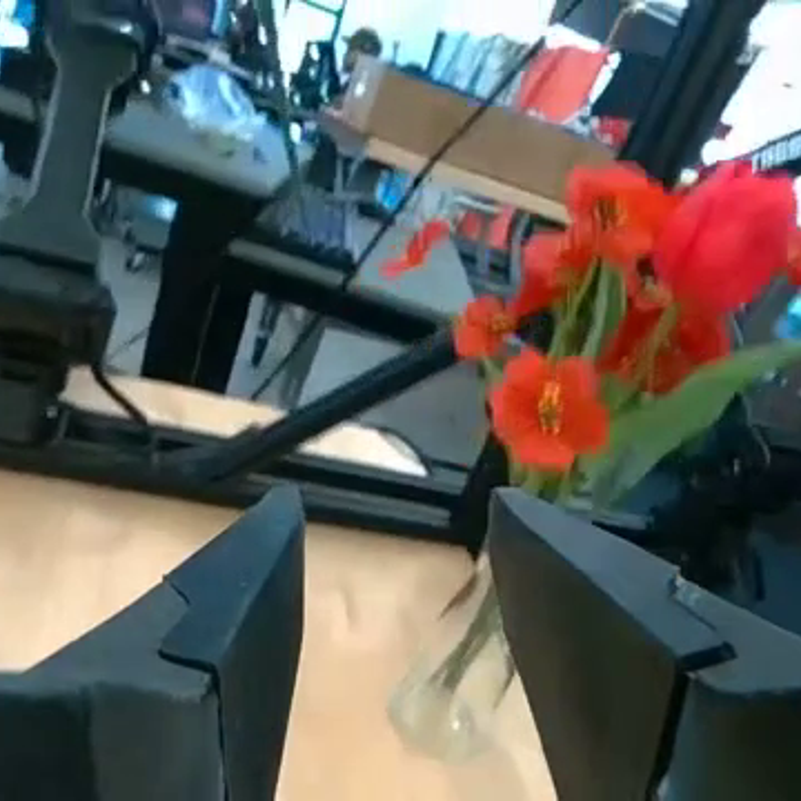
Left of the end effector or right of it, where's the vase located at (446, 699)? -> right
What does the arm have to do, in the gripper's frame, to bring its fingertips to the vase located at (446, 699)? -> 53 millimeters to the right / 230 millimeters down / 221 millimeters forward
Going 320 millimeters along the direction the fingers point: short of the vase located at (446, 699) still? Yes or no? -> no
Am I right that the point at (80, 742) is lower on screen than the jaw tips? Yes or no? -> yes
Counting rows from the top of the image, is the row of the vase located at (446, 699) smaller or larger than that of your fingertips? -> larger
